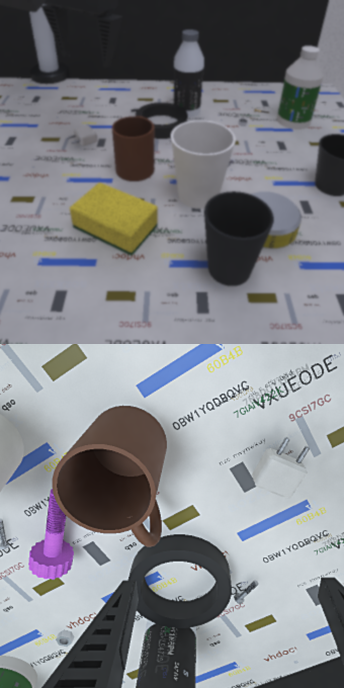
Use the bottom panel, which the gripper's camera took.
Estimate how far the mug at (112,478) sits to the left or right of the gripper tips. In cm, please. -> Left 8.5cm.
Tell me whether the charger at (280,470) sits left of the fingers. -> No.
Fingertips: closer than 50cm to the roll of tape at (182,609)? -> Yes.
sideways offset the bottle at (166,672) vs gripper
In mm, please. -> Left 41mm.
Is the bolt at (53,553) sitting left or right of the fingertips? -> Left.
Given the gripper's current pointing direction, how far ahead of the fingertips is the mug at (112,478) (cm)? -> About 16.3cm.
